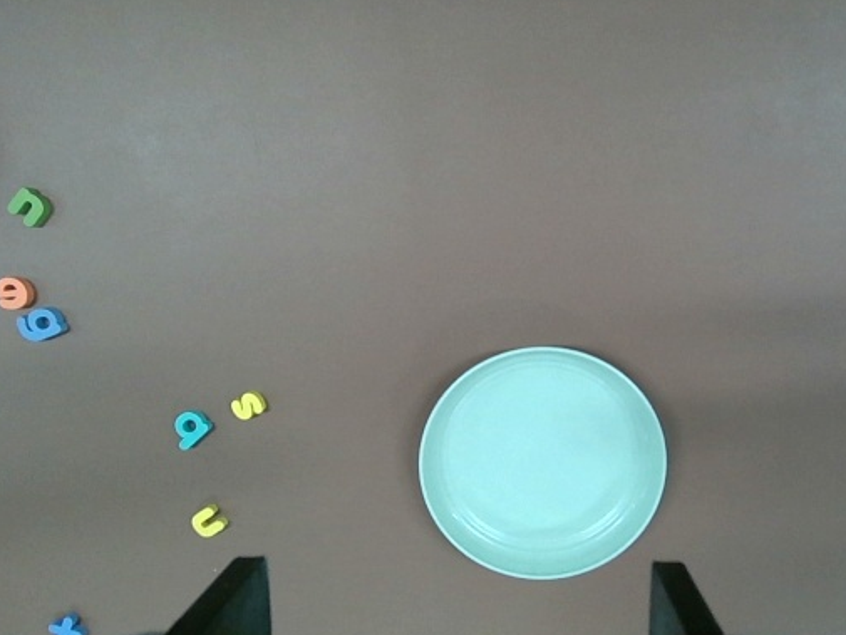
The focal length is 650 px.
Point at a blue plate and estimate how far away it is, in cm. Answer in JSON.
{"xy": [543, 454], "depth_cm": 53.8}
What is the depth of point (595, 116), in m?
0.486
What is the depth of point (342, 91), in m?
0.484
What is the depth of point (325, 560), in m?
0.565
